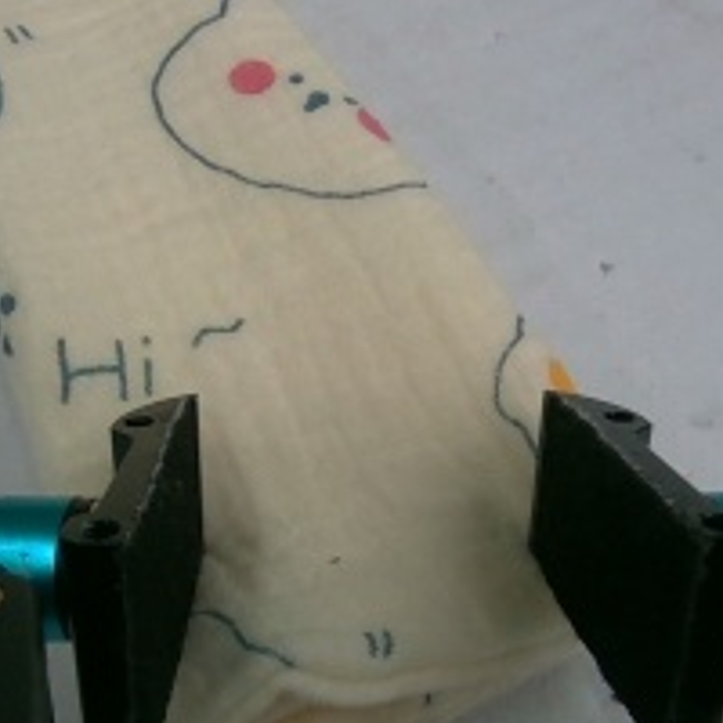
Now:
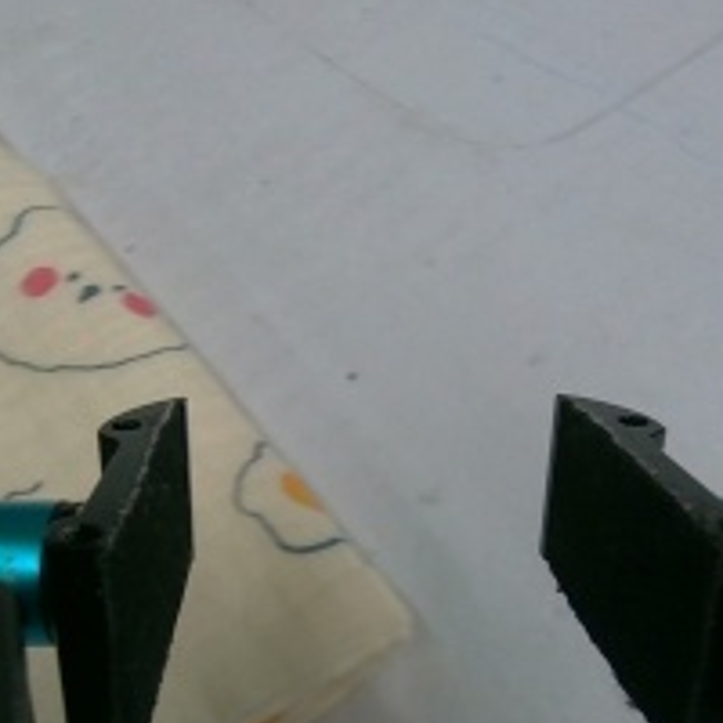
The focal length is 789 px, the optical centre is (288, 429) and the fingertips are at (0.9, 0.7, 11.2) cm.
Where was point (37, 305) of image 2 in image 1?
[248, 105]
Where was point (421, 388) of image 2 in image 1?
[690, 295]
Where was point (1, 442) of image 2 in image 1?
[195, 262]
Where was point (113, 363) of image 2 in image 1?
[344, 193]
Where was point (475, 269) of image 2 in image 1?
out of view
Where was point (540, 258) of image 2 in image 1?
out of view
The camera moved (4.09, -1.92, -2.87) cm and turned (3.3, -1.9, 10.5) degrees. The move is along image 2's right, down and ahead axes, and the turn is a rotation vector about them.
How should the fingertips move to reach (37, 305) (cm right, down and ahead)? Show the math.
Match in image 1: (248, 105)
Lens distortion: small
Without the rotation = (248, 105) rotated by (-3.3, 1.9, -10.5) degrees = (222, 167)
Parallax in x = 222 - 37 = 185 px
Pixels from centre = 222 - 288 = -66 px
Depth = (focal length * move right - pixels from centre * move ahead) / parallax = (789 * 4.09 - (-66) * (-2.87)) / 185 = (3227.01 - 189.42) / 185 = 3037.59 / 185 = 16.4 cm
Right of the camera = (x - centre x) * depth / focal length = (37 - 288) * 16.4 / 789 = -5.2 cm
Down from the camera = (y - centre y) * depth / focal length = (305 - 429) * 16.4 / 789 = -2.6 cm
Offset = (right, down, depth) - fingertips = (-5.2, -2.6, 16.4) - (0.9, 0.7, 11.2) = (-6.1, -3.3, 5.2) cm
Between the fingers? no
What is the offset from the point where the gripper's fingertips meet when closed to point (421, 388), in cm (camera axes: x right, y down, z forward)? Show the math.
Match in image 1: (690, 295)
Lens distortion: small
Without the rotation = (690, 295) rotated by (-3.3, 1.9, -10.5) degrees = (691, 266)
Parallax in x = 691 - 421 = 270 px
Pixels from centre = 691 - 288 = 403 px
Depth = (focal length * move right - pixels from centre * move ahead) / parallax = (789 * 4.09 - 403 * (-2.87)) / 270 = (3227.01 - (-1156.61)) / 270 = 4383.62 / 270 = 16.2 cm
Right of the camera = (x - centre x) * depth / focal length = (421 - 288) * 16.2 / 789 = 2.7 cm
Down from the camera = (y - centre y) * depth / focal length = (388 - 429) * 16.2 / 789 = -0.8 cm
Offset = (right, down, depth) - fingertips = (2.7, -0.8, 16.2) - (0.9, 0.7, 11.2) = (1.8, -1.5, 5.0) cm
Between the fingers? no
